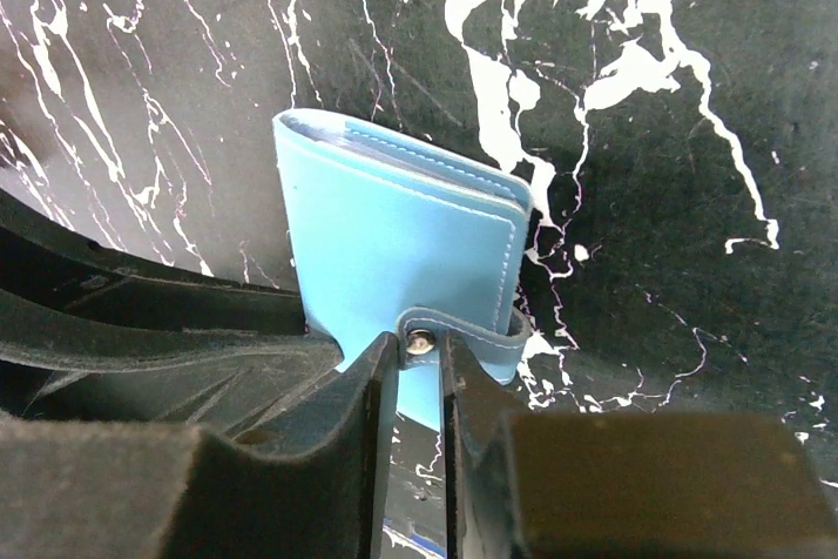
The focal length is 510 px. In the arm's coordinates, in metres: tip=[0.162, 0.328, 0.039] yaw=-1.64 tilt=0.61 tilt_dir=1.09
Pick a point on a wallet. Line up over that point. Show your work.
Wallet: at (410, 215)
Where the gripper would land: (416, 342)
Error right in the picture: about -0.004 m
Error up in the picture: about 0.039 m
Picture right, in the arm's axes = (cos(yaw), sin(yaw)) = (cos(-1.64), sin(-1.64)) = (-0.069, -0.998)
Picture up, in the arm's axes = (-sin(yaw), cos(yaw)) = (0.998, -0.069)
Move = error right * picture right + error up * picture up = -0.004 * (-0.069, -0.998) + 0.039 * (0.998, -0.069) = (0.039, 0.001) m
Goal = tip + move = (0.162, 0.328) + (0.039, 0.001) = (0.201, 0.329) m
Length of the move = sqrt(0.039^2 + 0.001^2) = 0.039 m
Lined up to begin with (within 0.02 m)? 0.039 >= 0.02, so no
